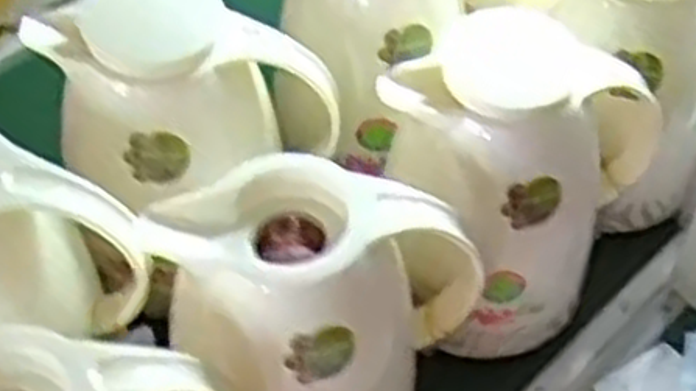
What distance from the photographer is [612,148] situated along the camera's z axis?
28.96 inches

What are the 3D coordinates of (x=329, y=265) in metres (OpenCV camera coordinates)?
(-0.009, 0.036, 0.560)

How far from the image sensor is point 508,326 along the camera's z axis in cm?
71.5

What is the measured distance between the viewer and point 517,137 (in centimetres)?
62.2

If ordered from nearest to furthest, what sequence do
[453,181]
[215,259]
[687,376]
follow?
[215,259], [453,181], [687,376]

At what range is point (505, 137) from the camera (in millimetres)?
622

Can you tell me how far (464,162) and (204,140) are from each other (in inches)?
6.23

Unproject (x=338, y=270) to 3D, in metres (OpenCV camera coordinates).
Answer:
(-0.005, 0.038, 0.560)

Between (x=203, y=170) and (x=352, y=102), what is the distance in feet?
0.418

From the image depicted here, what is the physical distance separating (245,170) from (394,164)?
0.115 meters

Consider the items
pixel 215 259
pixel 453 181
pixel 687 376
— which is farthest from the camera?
pixel 687 376

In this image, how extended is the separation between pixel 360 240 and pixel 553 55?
209 mm

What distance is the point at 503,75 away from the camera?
72.1 centimetres

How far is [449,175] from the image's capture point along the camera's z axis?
654 millimetres

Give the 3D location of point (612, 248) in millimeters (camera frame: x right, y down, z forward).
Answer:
(197, 40, 811)

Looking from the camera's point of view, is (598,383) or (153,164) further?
(598,383)

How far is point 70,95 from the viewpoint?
2.216ft

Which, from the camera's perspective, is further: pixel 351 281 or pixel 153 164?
pixel 153 164

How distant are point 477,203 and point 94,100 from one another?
0.236 metres

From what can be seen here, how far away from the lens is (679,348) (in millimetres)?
753

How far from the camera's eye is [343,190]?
1.954ft

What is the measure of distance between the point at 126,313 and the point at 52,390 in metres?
0.142

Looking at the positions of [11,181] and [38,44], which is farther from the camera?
[38,44]
